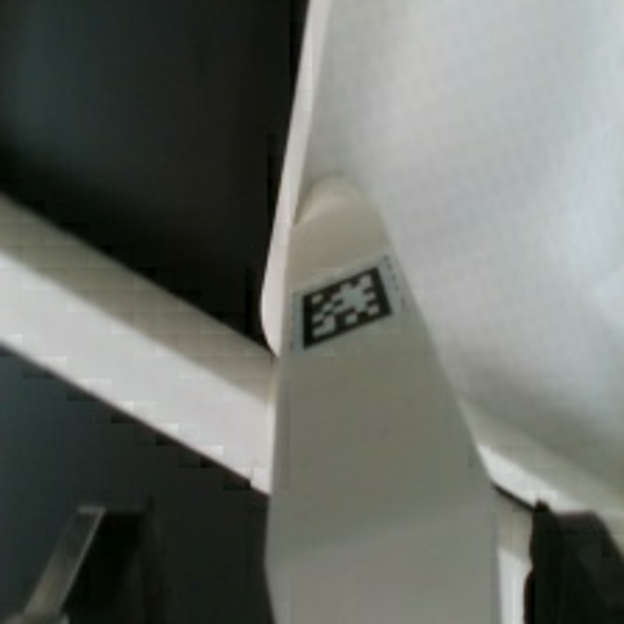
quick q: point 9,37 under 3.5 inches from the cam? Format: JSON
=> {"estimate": false}
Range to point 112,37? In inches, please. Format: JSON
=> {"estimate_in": 6.8}
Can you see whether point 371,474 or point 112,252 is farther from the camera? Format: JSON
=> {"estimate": "point 112,252"}
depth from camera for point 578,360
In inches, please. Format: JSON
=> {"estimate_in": 7.8}
